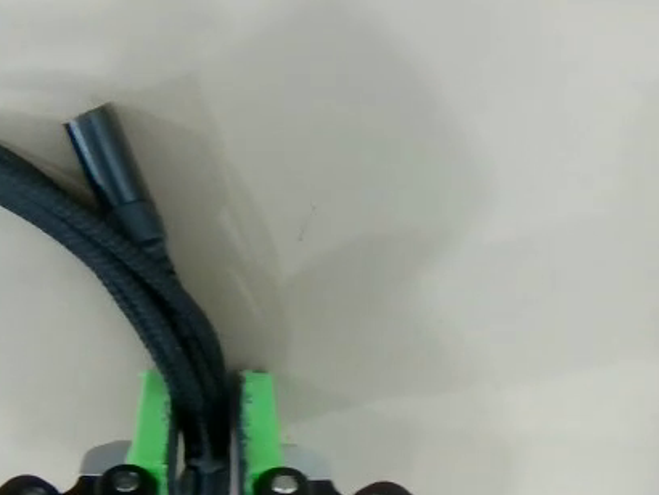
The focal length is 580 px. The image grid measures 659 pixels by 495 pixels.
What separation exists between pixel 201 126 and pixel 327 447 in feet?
0.320

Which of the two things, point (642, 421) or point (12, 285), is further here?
point (642, 421)

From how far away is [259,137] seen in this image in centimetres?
13.2

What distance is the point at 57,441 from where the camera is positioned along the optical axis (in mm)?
153

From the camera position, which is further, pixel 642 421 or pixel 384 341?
pixel 642 421

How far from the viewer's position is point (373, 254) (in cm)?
14.6

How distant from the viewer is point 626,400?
6.98 inches

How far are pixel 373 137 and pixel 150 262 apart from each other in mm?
59

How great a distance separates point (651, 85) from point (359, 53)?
3.26 inches

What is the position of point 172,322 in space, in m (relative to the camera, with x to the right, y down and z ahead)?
(-0.037, 0.017, 0.133)

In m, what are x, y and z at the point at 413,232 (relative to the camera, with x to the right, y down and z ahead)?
(0.021, -0.004, 0.145)

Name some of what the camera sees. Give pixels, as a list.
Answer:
- cable [137, 277]

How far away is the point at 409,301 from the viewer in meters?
0.152

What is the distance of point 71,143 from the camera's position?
122mm

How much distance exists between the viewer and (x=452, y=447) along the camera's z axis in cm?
17.2

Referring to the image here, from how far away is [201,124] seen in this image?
5.09 inches

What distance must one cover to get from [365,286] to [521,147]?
53 millimetres

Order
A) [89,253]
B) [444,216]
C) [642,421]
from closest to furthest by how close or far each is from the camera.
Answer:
[89,253] < [444,216] < [642,421]
